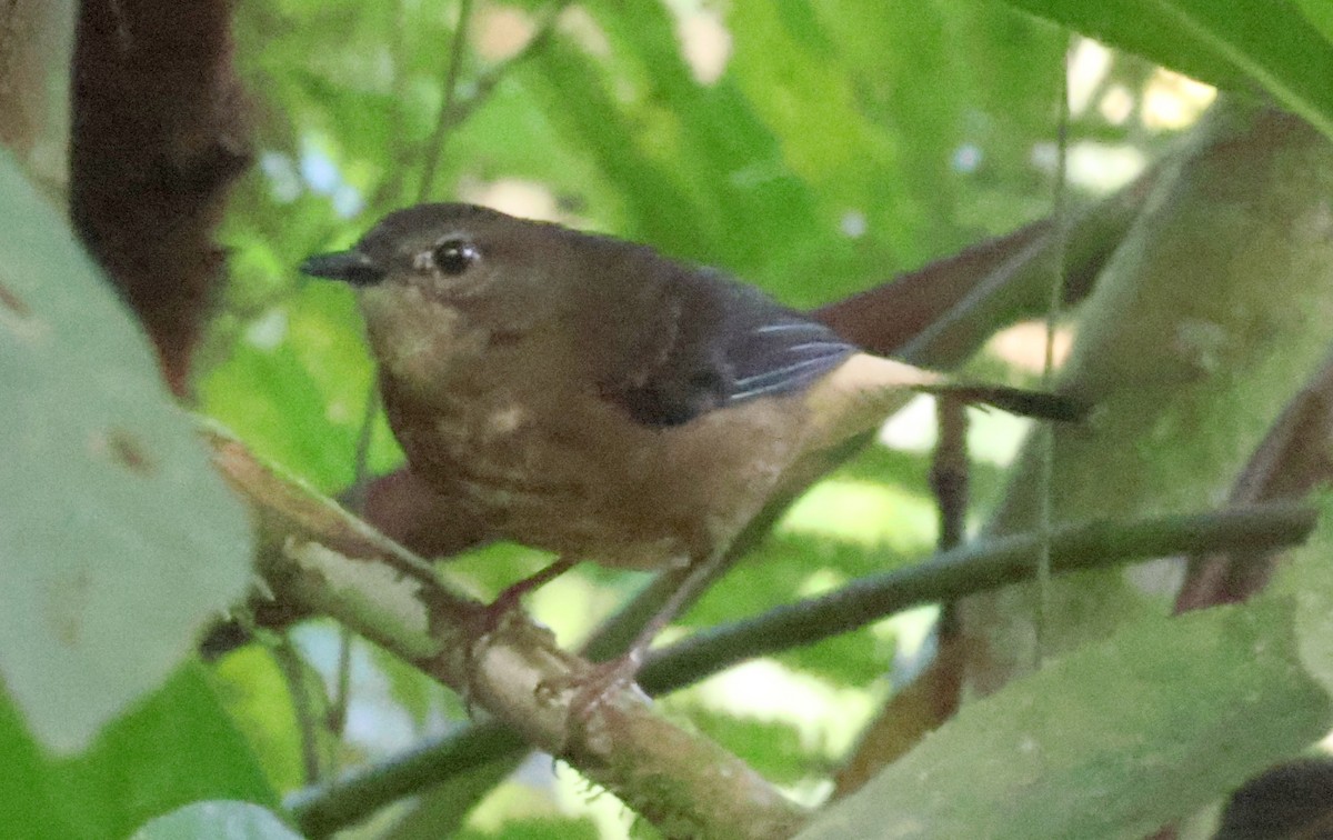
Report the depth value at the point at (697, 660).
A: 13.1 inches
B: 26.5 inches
A
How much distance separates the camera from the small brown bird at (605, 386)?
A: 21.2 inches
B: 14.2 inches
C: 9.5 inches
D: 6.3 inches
B
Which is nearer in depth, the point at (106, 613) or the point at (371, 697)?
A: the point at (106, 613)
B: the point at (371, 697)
A
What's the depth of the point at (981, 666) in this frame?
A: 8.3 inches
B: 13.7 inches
B
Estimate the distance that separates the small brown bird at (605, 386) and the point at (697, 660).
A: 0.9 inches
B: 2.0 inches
B
